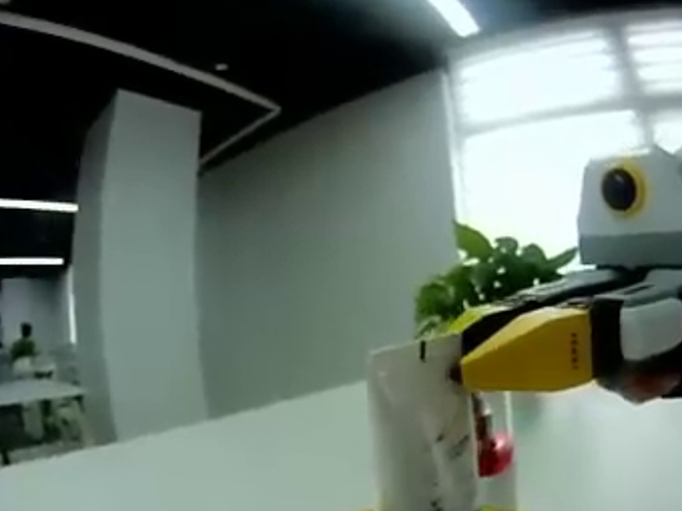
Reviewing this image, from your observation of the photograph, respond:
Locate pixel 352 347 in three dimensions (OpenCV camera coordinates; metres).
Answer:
(0.070, 0.623, 2.840)

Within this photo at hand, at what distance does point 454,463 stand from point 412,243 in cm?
255.1

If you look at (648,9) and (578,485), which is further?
(648,9)

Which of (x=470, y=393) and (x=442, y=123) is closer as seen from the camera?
(x=470, y=393)

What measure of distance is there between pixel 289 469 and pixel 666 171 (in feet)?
1.840

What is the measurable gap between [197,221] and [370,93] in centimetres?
217.9

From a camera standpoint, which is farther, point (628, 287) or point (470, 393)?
point (628, 287)

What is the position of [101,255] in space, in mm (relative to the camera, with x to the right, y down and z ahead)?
(-1462, -54, 2288)

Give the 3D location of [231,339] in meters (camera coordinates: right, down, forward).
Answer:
(-0.988, 0.716, 3.656)

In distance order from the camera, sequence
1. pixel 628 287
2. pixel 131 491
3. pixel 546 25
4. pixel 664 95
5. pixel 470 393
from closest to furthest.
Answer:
pixel 470 393
pixel 628 287
pixel 131 491
pixel 664 95
pixel 546 25

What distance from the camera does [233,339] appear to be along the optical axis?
3632 millimetres

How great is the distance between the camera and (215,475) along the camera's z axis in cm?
52.4

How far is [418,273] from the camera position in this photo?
2582 millimetres

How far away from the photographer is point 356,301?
2.846 metres

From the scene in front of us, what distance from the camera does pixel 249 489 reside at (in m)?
0.470

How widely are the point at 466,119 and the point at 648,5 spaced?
1.486 m

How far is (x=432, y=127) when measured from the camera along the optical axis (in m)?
2.640

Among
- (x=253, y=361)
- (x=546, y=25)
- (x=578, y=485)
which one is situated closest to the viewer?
(x=578, y=485)

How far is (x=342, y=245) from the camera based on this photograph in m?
2.971

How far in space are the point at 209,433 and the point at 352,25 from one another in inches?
102.60

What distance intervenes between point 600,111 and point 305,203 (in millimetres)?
2144

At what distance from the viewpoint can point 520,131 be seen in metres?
2.304

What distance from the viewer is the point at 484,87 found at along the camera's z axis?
2.480 metres
